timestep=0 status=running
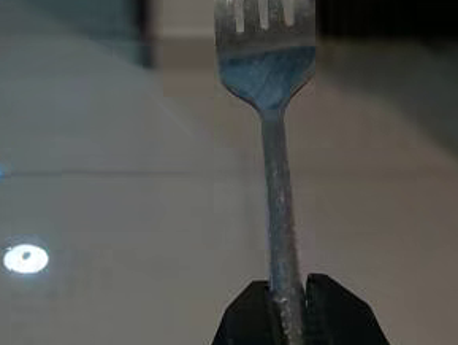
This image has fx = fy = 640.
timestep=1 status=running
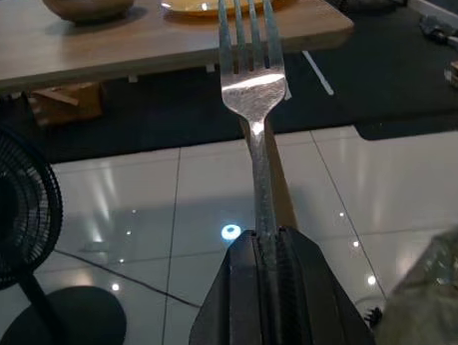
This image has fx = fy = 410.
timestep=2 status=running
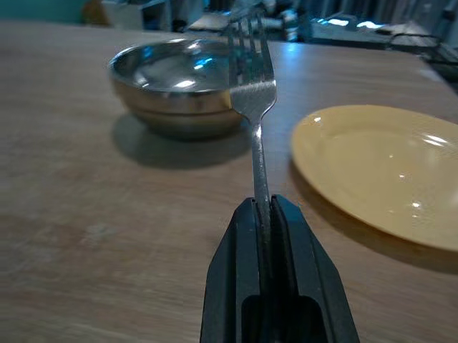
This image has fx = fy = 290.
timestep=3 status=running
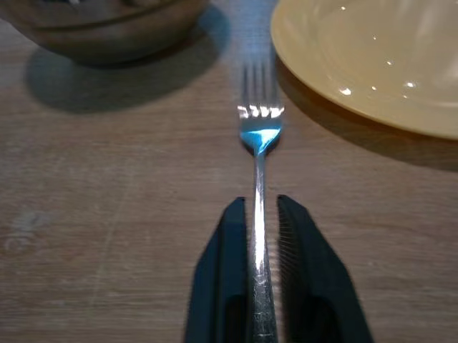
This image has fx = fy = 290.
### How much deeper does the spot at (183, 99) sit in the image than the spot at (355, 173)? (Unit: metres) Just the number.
0.046

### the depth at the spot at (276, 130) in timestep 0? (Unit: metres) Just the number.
0.126

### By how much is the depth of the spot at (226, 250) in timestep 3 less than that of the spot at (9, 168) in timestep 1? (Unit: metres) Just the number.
0.659

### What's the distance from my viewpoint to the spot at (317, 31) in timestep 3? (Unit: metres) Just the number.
0.193

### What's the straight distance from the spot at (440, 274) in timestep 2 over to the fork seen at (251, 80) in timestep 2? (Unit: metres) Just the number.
0.164

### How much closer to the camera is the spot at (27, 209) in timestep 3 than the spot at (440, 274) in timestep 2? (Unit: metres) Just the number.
0.039

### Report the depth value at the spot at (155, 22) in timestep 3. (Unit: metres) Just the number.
0.170

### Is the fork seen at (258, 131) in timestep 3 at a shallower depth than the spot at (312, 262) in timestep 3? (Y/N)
N

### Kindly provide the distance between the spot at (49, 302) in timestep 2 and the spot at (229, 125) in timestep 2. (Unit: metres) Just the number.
0.189

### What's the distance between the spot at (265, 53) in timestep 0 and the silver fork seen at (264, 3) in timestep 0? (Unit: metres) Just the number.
0.013

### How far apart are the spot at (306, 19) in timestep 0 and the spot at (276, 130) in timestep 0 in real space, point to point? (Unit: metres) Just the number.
0.027

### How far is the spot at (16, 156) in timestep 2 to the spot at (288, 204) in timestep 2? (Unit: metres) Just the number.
0.274

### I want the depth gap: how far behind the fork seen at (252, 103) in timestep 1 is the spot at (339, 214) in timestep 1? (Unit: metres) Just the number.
1.142

